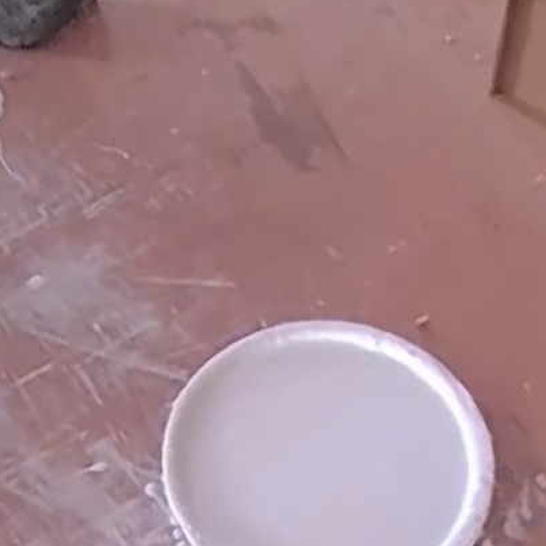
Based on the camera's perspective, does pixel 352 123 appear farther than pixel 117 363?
Yes

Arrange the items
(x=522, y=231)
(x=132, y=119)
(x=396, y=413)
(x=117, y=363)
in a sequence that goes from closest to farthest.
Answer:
(x=396, y=413) → (x=117, y=363) → (x=522, y=231) → (x=132, y=119)

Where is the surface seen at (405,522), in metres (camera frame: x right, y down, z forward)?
(0.069, 0.129, 0.472)

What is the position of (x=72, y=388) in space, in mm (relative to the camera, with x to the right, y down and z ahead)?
(-133, 76, 585)

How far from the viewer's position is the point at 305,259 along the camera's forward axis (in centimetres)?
65.0

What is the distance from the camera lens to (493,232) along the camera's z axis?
669 mm

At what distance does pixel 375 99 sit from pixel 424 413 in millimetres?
340

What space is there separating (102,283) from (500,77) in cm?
37.0

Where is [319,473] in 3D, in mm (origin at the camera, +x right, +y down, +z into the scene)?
(25, 110, 495)

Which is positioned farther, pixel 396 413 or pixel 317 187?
pixel 317 187

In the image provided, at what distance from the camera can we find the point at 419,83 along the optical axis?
0.778m

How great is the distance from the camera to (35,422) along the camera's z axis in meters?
0.569

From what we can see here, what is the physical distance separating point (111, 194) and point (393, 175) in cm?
21.9

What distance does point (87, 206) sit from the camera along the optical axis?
68.3 cm

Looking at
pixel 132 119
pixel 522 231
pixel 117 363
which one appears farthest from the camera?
pixel 132 119

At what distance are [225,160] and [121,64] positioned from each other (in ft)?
0.517

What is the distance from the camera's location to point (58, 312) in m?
0.621

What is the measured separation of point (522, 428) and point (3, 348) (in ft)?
1.122

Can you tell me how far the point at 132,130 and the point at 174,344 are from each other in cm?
21.4

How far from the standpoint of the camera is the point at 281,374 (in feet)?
1.738

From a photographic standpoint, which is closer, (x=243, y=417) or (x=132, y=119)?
(x=243, y=417)

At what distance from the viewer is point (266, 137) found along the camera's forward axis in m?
0.735

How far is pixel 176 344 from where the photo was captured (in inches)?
23.97
